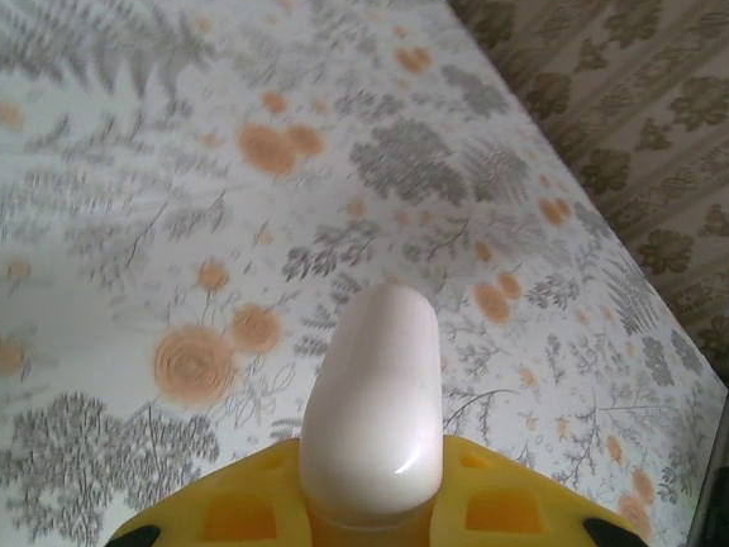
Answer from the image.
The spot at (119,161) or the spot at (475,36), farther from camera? spot at (475,36)
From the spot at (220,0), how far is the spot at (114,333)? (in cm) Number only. 31.6
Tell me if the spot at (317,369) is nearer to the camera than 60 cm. yep
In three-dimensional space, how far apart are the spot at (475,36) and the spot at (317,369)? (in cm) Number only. 69.7
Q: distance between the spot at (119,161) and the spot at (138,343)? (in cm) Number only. 11.1
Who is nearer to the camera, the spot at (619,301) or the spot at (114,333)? spot at (114,333)
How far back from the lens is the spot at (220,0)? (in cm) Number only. 41.4
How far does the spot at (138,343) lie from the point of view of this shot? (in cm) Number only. 23.4
